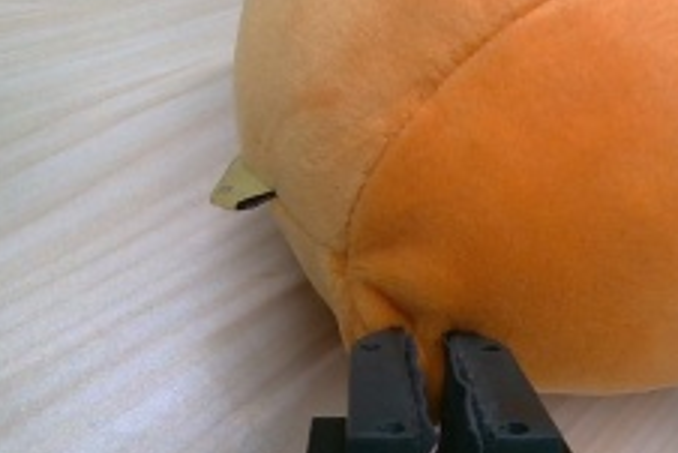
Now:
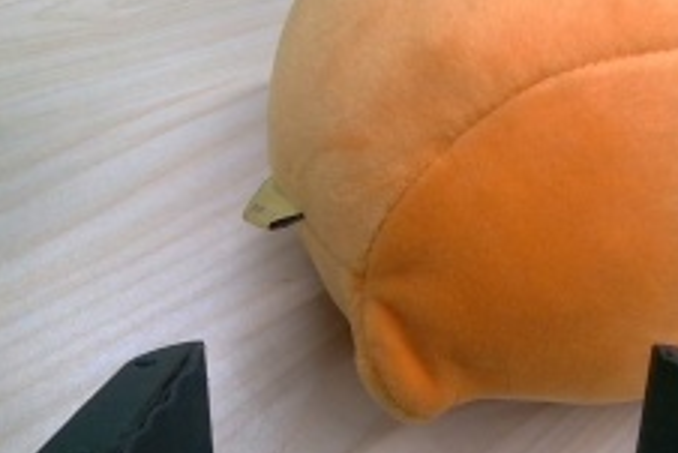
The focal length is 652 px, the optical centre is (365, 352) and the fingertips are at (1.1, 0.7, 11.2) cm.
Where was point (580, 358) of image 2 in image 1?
[598, 339]
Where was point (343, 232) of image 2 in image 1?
[319, 205]
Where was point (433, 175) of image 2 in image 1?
[417, 127]
